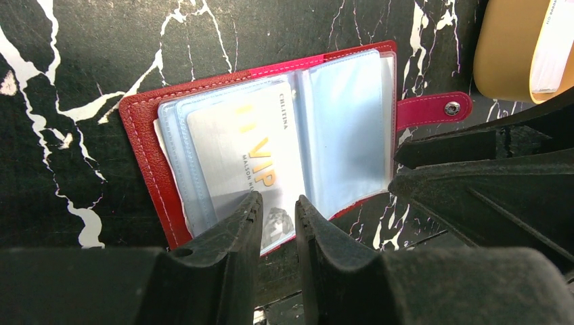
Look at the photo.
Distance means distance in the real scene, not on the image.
Prompt: How far are the point at (433, 30) and the point at (130, 51) from each other? Answer in a sentence.
Response: The point at (433, 30) and the point at (130, 51) sit about 193 mm from each other.

Prompt: Find the depth of the point at (18, 204). Answer in a sentence.
Response: The picture puts the point at (18, 204) at a depth of 105 mm.

Prompt: The point at (130, 51) is less than 220 mm from camera, true? True or false?
Response: True

Prompt: Which lies at a shorter distance from the camera: the point at (485, 125) or the point at (528, 61)? Answer in a sentence.
Response: Of the two, the point at (485, 125) and the point at (528, 61), the one nearest the camera is the point at (485, 125).

Prompt: What is the true 3D distance from the point at (18, 204) to the point at (170, 152)? Answer in a sentence.
Response: The point at (170, 152) lies at a distance from the point at (18, 204) of about 56 mm.

